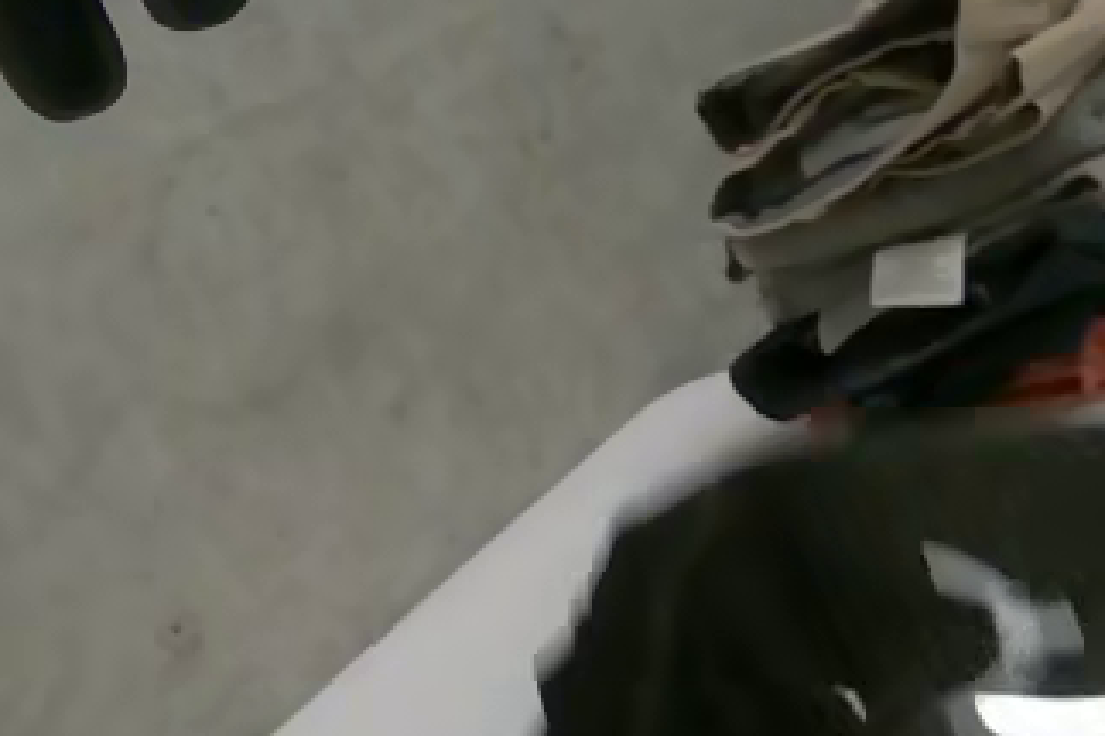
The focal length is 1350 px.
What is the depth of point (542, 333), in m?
0.942
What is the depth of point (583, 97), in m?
1.010
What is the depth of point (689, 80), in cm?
111.1
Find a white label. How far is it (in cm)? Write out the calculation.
Location: (915, 272)
Endpoints: (874, 270), (963, 270)
Size in the image = 963 - 874 = 89 px
Physical size ≈ 4.3 cm
Distance = focal length · physical size / size in the image = 1350 · 4.3 / 89 = 65.2 cm
